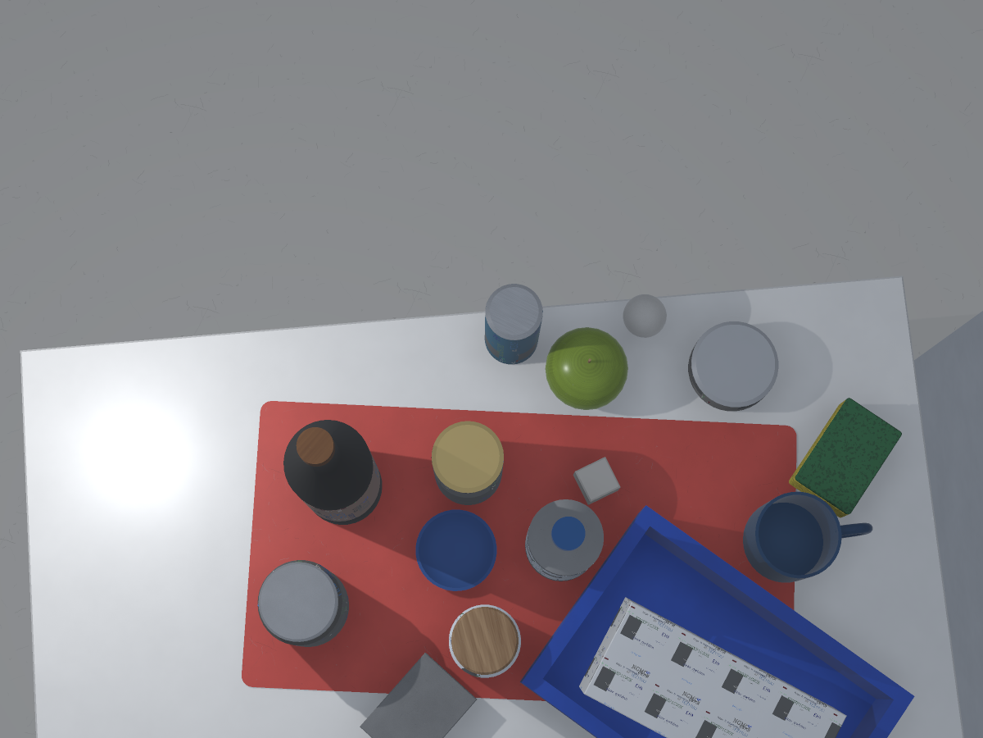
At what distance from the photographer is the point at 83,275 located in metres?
2.67

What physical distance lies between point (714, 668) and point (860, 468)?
0.25 m

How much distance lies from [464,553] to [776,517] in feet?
1.00

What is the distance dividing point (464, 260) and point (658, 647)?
122.1cm

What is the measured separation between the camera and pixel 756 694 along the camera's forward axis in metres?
1.55

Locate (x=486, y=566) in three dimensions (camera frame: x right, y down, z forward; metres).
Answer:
(-0.005, 0.190, 1.664)

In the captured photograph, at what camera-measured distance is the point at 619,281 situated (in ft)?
8.79

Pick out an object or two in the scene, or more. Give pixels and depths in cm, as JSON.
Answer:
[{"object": "box", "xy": [696, 685], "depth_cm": 155.2}, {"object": "bottle", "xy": [332, 471], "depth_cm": 145.2}]

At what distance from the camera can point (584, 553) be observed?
61.42 inches

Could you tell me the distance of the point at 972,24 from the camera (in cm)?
275.8

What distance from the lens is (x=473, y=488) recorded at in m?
1.56

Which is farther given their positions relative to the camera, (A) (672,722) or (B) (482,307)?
(B) (482,307)

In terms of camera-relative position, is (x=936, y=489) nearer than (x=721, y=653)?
No

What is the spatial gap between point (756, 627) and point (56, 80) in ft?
5.21

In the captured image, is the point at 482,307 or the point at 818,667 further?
the point at 482,307

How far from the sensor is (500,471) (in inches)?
62.15

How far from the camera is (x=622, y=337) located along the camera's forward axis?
5.627 ft

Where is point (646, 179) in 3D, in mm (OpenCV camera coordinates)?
(244, -296, 2709)
